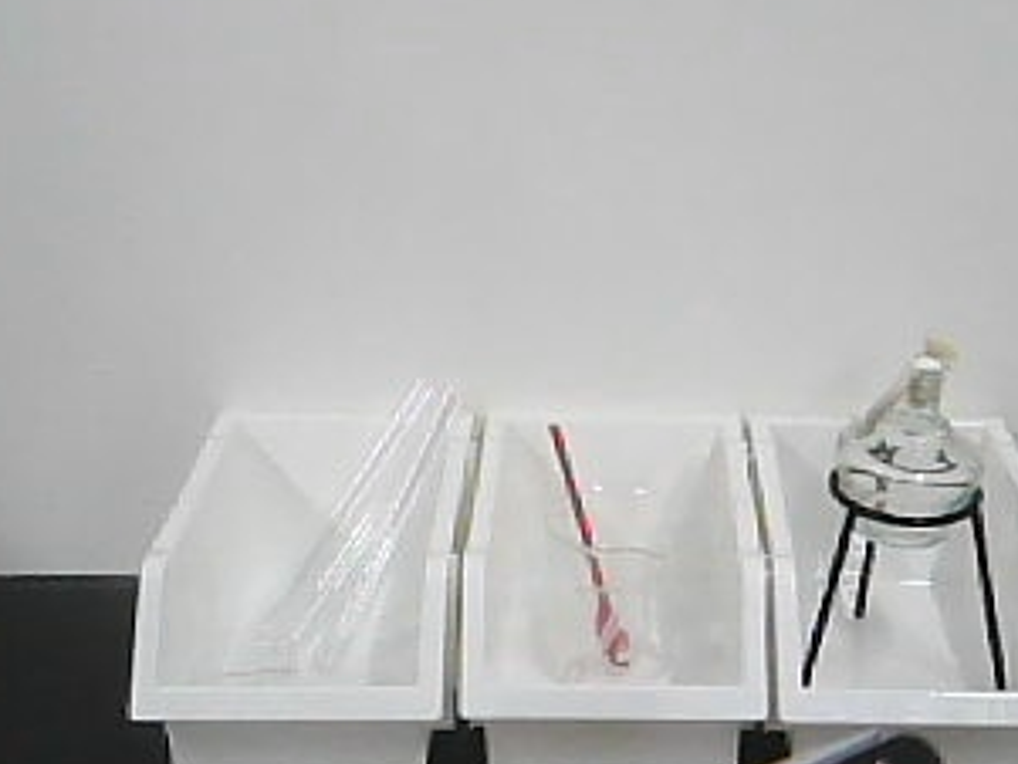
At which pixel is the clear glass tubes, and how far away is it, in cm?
(370, 539), 100.3 cm
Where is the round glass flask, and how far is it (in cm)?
(901, 461), 89.8 cm
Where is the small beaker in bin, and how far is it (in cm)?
(576, 647), 96.9 cm
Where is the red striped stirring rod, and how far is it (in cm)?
(617, 640), 96.0 cm
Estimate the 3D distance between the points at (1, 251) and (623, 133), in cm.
36.9
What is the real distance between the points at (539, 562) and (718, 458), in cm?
13.2
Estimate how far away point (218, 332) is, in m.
0.98
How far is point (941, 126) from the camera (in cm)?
93.5
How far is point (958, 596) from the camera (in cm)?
102.0
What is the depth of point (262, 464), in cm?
101.0
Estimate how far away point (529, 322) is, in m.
0.99
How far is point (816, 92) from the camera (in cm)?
92.7
